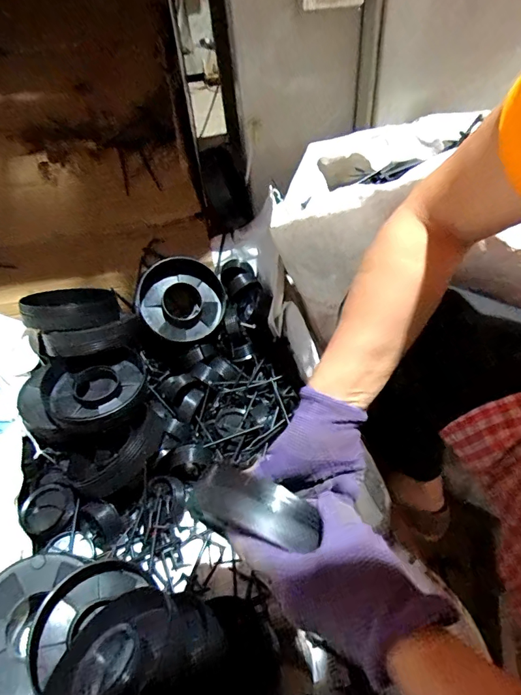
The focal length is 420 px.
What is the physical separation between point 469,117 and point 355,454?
1.687 feet

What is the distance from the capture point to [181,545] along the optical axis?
59.2cm

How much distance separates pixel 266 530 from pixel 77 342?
47.0cm

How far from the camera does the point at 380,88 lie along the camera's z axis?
24.49 inches

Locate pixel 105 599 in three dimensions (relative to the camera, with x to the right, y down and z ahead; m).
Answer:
(-0.189, 0.307, 0.506)

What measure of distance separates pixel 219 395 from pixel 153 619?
33.5 cm

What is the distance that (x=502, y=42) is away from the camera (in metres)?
0.600

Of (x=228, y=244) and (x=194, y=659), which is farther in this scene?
(x=228, y=244)

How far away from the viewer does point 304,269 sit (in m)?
0.585

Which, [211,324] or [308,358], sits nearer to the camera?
[308,358]

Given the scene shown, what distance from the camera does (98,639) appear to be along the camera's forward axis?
442mm

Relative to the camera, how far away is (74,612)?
49.7 cm

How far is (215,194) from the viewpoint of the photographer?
2.554ft

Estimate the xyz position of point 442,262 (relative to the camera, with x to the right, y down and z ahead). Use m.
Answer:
(0.148, -0.069, 0.338)

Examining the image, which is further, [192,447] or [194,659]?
[192,447]

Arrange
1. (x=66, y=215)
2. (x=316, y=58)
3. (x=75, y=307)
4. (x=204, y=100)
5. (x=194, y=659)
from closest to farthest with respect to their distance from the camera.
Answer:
(x=194, y=659) < (x=75, y=307) < (x=316, y=58) < (x=66, y=215) < (x=204, y=100)

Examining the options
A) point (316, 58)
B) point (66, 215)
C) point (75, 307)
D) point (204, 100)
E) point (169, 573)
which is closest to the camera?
point (169, 573)

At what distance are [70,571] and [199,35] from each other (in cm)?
223.5

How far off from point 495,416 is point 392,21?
53.3cm

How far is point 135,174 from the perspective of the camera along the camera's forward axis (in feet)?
2.736

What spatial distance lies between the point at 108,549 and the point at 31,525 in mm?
112

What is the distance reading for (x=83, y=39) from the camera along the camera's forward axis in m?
0.999

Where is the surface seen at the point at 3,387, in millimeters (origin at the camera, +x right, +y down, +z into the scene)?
(-423, 65, 685)
